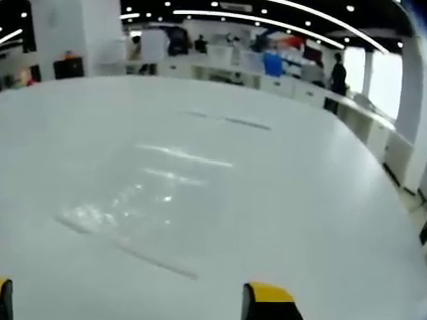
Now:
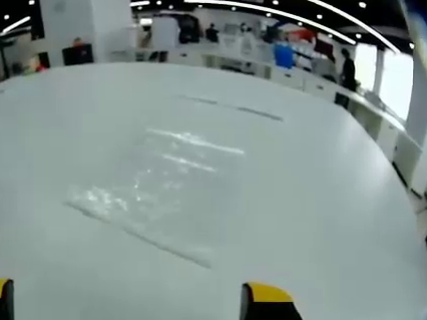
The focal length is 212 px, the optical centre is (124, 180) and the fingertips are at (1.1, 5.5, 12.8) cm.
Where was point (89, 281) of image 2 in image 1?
[81, 293]
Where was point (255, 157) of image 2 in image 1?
[244, 168]
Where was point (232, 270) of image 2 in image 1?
[220, 279]
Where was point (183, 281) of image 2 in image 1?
[173, 292]
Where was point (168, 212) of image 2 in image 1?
[157, 226]
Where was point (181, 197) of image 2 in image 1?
[170, 210]
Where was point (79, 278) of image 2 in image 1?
[72, 291]
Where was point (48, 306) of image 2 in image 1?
[43, 317]
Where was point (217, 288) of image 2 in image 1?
[205, 297]
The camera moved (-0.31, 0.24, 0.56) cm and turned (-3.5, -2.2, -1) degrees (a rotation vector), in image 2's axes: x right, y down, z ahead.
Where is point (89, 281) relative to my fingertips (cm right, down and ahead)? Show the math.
In image 1: (81, 293)
Lens distortion: too large to triangulate
Depth: about 16.2 cm
Right of the camera: about -2.9 cm
Down from the camera: about 8.5 cm
From the fingertips = (right, down, depth) - fingertips = (-2.9, 8.5, 16.2) - (1.1, 5.5, 12.8) = (-4.0, 3.0, 3.4) cm
Between the fingers? no
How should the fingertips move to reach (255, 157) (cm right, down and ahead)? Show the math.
In image 1: (244, 168)
Lens distortion: too large to triangulate
Depth: about 28.0 cm
Right of the camera: about 20.0 cm
Down from the camera: about -3.4 cm
From the fingertips = (right, down, depth) - fingertips = (20.0, -3.4, 28.0) - (1.1, 5.5, 12.8) = (18.9, -8.9, 15.2) cm
Between the fingers? no
